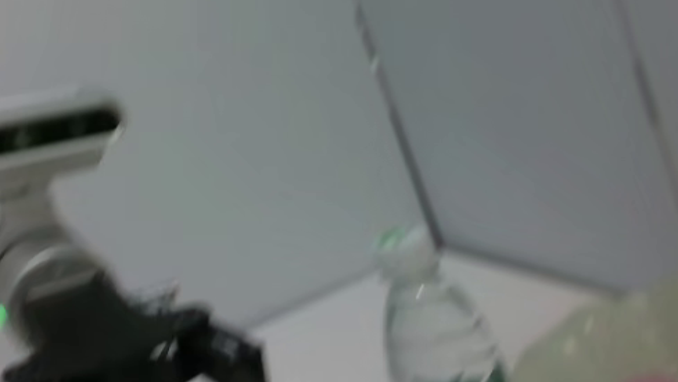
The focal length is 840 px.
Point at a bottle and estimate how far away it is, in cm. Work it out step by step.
Position in the image: (437, 361)
Edges: (386, 352), (490, 329)
Span in the image = √((490 − 386)² + (352 − 329)²) = 107 px
Real span ≈ 5.6 cm
Depth = focal length × real span ÷ span in the image = 840 × 5.6 ÷ 107 = 44.0 cm
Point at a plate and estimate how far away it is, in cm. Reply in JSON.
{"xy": [591, 361], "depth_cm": 55.2}
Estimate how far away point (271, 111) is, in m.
0.915
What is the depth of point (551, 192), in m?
0.743
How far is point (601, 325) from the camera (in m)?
0.565
